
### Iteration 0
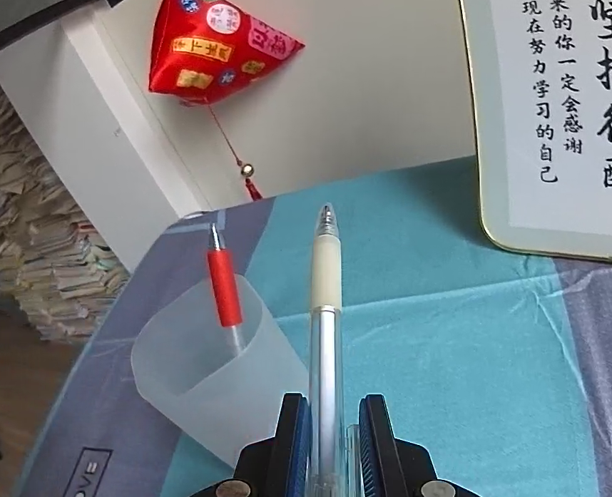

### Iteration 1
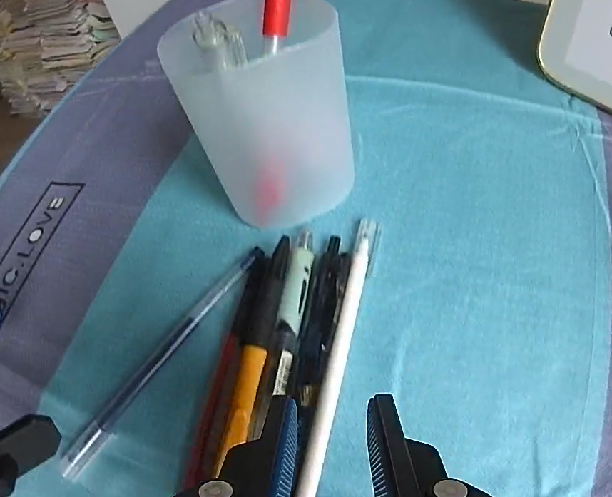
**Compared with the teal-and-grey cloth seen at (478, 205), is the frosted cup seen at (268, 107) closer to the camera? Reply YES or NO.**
YES

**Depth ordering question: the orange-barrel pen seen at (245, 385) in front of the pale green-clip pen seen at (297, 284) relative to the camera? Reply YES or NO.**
YES

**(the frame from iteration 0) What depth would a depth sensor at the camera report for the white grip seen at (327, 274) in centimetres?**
about 14.3 cm

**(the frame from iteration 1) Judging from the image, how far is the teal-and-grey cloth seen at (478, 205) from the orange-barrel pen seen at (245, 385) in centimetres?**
about 14.0 cm

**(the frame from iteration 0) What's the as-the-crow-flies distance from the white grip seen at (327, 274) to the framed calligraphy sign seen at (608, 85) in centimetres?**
about 21.3 cm

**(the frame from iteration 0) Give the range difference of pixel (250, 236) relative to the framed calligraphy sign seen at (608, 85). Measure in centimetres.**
about 23.6 cm

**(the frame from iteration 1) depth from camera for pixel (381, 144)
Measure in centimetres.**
about 24.1 cm

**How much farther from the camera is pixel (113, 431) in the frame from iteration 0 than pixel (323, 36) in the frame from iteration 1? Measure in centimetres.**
15.3 cm

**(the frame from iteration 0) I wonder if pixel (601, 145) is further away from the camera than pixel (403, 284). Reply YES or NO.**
NO

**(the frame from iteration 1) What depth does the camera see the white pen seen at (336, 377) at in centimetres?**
about 16.7 cm

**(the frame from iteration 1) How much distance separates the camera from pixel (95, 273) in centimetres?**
about 22.7 cm

